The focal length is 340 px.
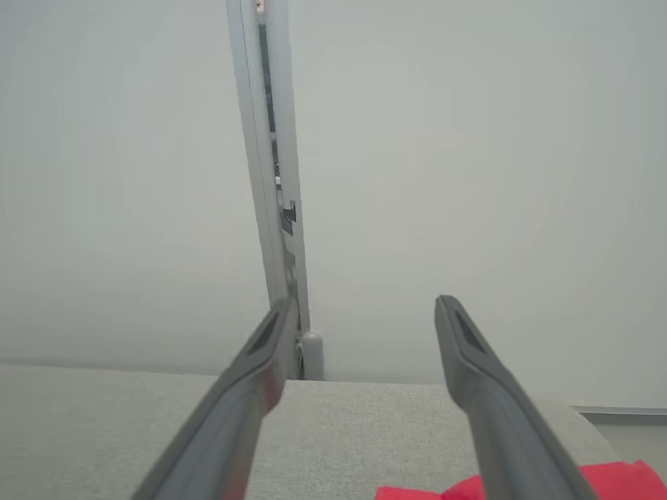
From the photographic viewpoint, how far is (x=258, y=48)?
48.7cm

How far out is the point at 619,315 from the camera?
0.57 metres

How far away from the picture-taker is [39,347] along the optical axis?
72.4 cm

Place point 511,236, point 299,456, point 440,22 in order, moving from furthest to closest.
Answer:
1. point 511,236
2. point 440,22
3. point 299,456

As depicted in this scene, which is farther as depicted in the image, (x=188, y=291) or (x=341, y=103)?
(x=188, y=291)

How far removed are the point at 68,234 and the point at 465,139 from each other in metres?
0.68

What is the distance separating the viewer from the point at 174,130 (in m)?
0.54

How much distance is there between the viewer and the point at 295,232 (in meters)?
0.59

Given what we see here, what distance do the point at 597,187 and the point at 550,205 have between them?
73 mm

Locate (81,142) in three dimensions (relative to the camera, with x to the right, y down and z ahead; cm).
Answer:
(-38.9, -16.8, 55.2)

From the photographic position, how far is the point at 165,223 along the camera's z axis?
0.60m

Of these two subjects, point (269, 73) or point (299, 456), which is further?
point (269, 73)

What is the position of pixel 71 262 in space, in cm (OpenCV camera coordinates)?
(-46.5, 2.2, 63.9)

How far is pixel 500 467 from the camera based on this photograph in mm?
61

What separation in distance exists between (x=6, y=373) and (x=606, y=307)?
877 mm

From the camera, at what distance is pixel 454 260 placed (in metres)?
0.57

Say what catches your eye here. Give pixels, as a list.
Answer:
- garment (633,482)

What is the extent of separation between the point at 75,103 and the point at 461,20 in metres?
0.56
